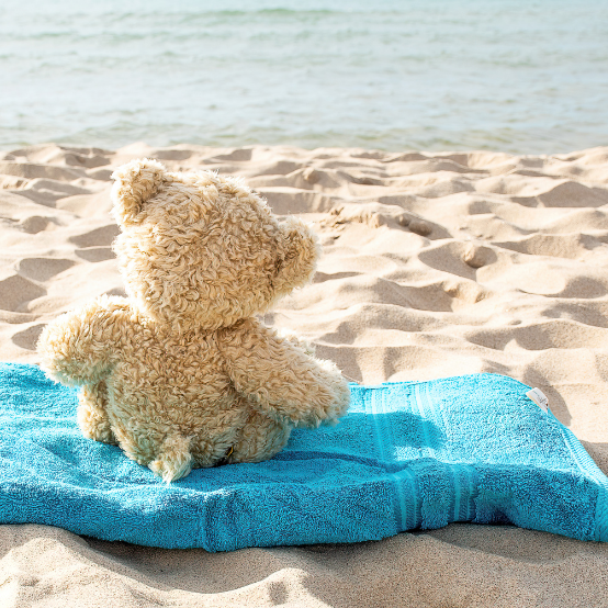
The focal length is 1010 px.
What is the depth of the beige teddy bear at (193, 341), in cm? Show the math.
Opposite edges: (162, 164), (162, 479)
Real span ~ 28.0 cm
Span in the image = 479 - 164 = 315 px
Depth = focal length * real span / span in the image = 1010 * 28.0 / 315 = 89.8 cm
